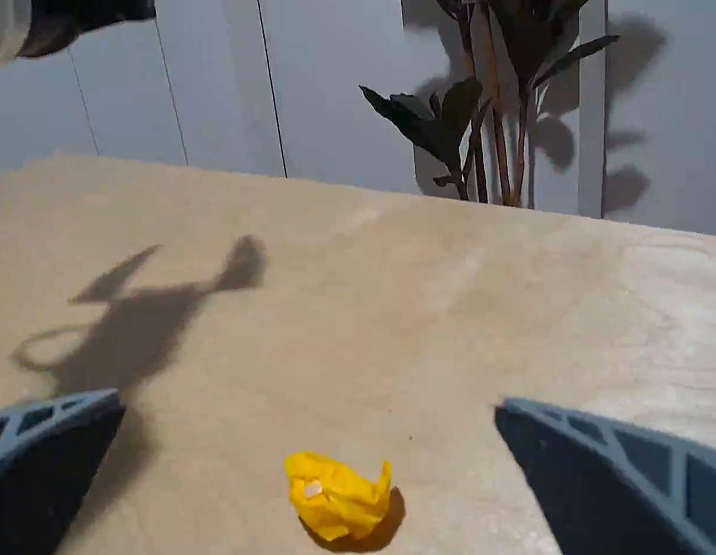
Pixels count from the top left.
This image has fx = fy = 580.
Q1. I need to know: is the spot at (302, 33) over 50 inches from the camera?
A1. Yep

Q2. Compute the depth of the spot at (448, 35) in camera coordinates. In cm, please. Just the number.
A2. 149.8

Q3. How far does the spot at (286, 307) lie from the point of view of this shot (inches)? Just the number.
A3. 15.8

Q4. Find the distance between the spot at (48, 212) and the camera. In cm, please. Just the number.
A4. 70.8

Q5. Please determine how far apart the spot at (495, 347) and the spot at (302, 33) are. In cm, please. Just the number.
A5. 198.8

